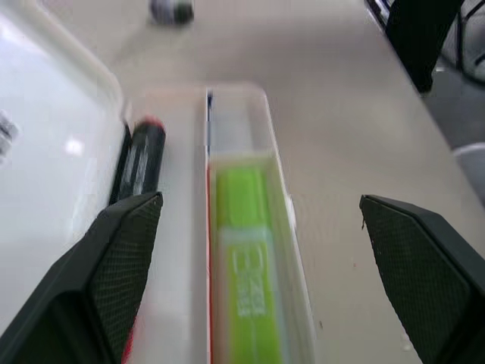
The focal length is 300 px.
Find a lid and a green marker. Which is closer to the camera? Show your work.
Lid: at (61, 98), depth ≈ 15.2 cm
Green marker: at (250, 312), depth ≈ 11.8 cm
Comparison: 11.8 < 15.2
Closer: green marker
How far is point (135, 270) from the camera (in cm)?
7.9
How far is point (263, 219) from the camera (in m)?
0.143
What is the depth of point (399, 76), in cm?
23.4
